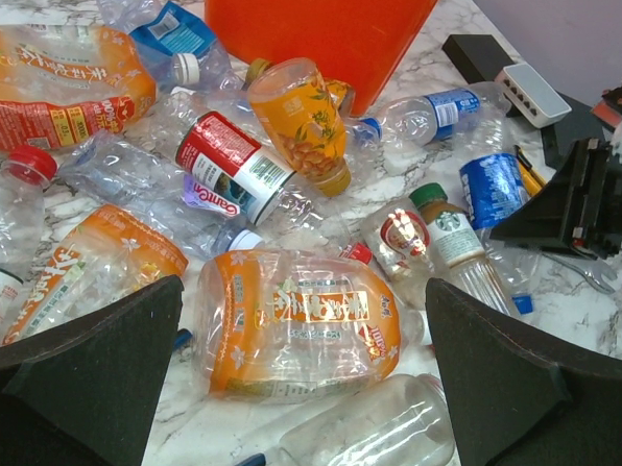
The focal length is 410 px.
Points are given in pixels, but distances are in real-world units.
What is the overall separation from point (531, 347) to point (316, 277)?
0.236 m

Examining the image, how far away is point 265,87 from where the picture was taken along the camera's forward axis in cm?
32.5

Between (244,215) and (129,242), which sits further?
(244,215)

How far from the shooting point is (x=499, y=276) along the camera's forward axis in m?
0.408

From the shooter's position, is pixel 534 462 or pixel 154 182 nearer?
pixel 534 462

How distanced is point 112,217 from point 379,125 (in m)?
0.294

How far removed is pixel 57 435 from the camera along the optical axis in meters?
0.081

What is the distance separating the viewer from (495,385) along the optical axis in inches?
3.53

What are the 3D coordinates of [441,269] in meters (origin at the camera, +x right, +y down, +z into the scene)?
(0.125, 0.035, 0.386)

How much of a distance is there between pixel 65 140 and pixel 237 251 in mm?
187

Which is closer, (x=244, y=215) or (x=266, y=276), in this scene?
(x=266, y=276)

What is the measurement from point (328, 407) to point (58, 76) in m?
0.364

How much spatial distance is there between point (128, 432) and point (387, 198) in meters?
0.391

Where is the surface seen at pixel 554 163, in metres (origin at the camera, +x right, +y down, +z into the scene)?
(0.353, -0.102, 0.580)

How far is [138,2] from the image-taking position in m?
0.430

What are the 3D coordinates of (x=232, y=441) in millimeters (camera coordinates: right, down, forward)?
(-58, 154, 300)

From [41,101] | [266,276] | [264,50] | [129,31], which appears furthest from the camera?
[264,50]

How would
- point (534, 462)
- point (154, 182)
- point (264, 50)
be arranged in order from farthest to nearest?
point (264, 50) → point (154, 182) → point (534, 462)

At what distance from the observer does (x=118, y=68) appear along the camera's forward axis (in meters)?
0.382

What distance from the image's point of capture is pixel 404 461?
0.296 metres

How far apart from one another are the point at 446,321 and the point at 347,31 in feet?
1.251

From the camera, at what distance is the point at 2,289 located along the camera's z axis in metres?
0.269

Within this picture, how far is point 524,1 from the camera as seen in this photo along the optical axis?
734mm
